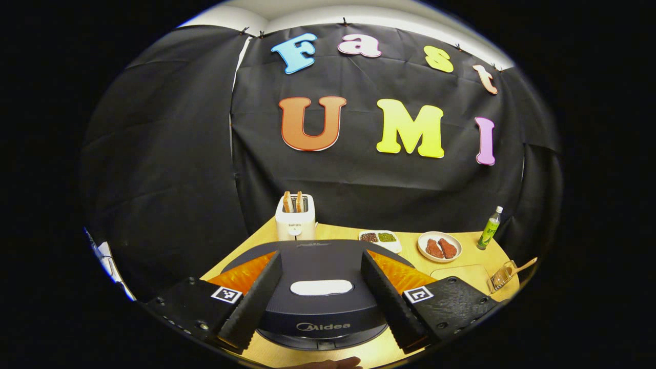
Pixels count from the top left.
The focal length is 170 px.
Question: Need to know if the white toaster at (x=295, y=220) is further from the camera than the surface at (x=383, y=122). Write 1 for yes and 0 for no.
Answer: 0

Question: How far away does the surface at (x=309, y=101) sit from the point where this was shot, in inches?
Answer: About 24.7 inches from the camera.

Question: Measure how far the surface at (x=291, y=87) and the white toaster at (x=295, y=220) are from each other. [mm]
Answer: Roughly 653 millimetres in a straight line.

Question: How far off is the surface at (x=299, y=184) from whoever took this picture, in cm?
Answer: Somewhere near 73.2 centimetres.

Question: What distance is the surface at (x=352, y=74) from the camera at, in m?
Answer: Looks like 0.563 metres.

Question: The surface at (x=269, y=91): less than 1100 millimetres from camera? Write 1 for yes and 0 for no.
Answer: 1

